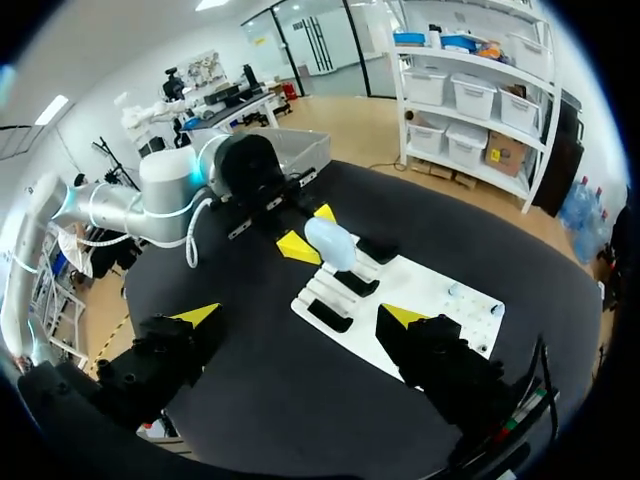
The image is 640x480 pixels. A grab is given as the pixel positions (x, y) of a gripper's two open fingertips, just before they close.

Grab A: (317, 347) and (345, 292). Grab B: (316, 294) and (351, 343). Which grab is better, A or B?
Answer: B

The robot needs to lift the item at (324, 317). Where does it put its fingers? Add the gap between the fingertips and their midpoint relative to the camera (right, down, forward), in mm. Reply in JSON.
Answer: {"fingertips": [[307, 303], [358, 335]], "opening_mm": 86, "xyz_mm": [33, 115, 266]}

